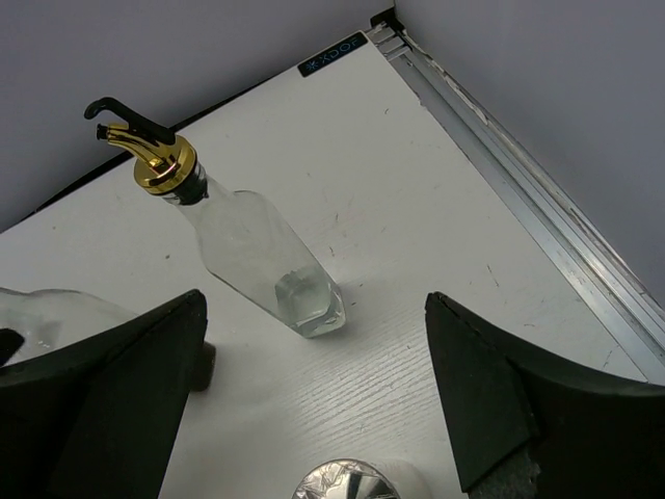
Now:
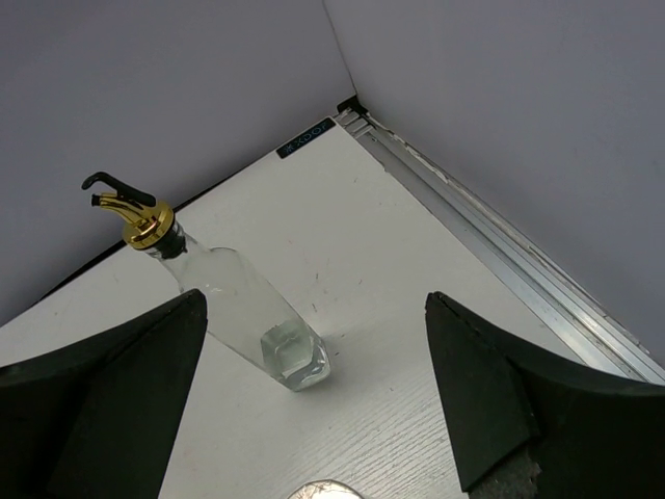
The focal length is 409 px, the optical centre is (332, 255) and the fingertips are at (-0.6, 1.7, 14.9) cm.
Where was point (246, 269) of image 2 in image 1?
[270, 216]
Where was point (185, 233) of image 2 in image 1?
[206, 175]
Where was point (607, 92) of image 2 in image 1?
out of view
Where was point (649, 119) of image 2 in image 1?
out of view
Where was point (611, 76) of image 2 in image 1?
out of view
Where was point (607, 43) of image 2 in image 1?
out of view
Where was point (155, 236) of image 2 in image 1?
[174, 180]
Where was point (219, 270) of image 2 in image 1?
[241, 217]
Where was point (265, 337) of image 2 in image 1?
[280, 282]
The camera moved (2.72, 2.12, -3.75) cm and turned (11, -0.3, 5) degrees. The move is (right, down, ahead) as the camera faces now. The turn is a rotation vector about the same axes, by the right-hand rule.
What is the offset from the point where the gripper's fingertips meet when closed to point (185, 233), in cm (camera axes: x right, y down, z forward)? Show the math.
Match in image 1: (206, 175)
Lens distortion: small
Corrected for the turn = (206, 175) rotated by (-11, 0.3, -5) degrees = (207, 265)
Disparity in y = 265 − 233 = 32 px
Pixels from centre = 265 − 255 = 10 px
Depth = (focal length × move down − pixels from centre × move ahead) / disparity = (409 × 2.12 − 10 × (-3.75)) / 32 = (867.08 − (-37.5)) / 32 = 904.58 / 32 = 28.3 cm
Right of the camera = (x − centre x) × depth / focal length = (185 − 332) × 28.3 / 409 = -10.2 cm
Down from the camera = (y − centre y) × depth / focal length = (233 − 255) × 28.3 / 409 = -1.5 cm
Offset = (right, down, depth) − fingertips = (-10.2, -1.5, 28.3) − (-0.6, 1.7, 14.9) = (-9.6, -3.2, 13.4) cm
Is that point where the fingertips would close? no
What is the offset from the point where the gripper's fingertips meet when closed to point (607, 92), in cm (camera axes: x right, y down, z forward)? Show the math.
Match in image 1: out of view, so can't triangulate
Depth ≈ 27.3 cm
Right of the camera ≈ 18.6 cm
Down from the camera ≈ -11.1 cm
Offset = (right, down, depth) − fingertips = (18.6, -11.1, 27.3) − (-0.6, 1.7, 14.9) = (19.2, -12.8, 12.4) cm
Is that point where the fingertips would close? no
